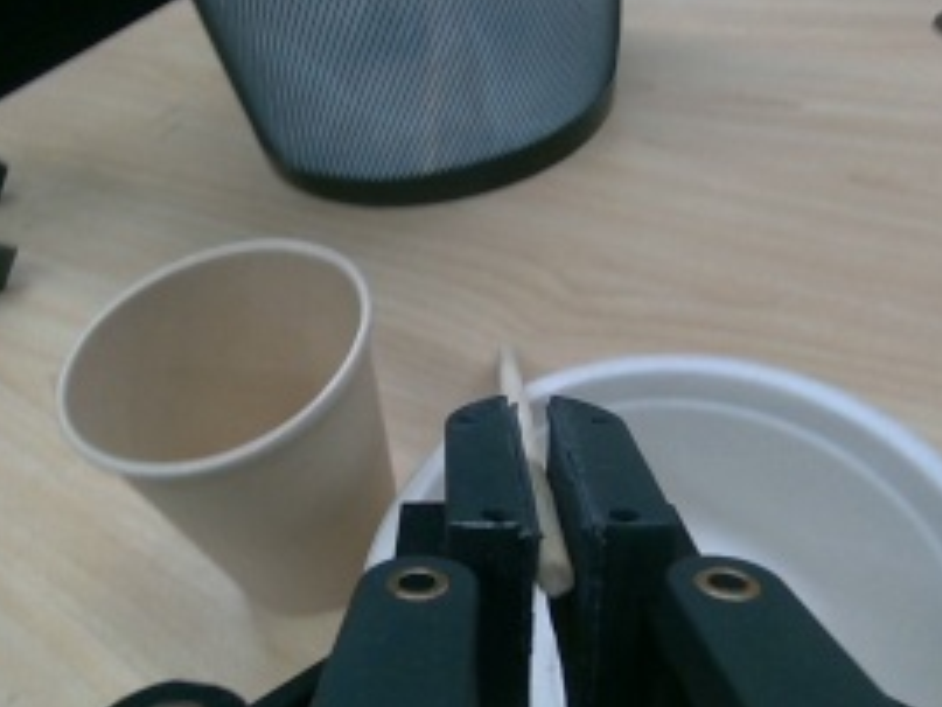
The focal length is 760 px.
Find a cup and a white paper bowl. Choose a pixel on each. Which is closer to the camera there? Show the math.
Cup: at (215, 383), depth ≈ 21.5 cm
White paper bowl: at (807, 491), depth ≈ 18.7 cm
Compare the depths: 18.7 < 21.5
Closer to the camera: white paper bowl
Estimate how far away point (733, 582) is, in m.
0.07
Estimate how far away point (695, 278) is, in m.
0.29
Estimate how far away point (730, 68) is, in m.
0.39
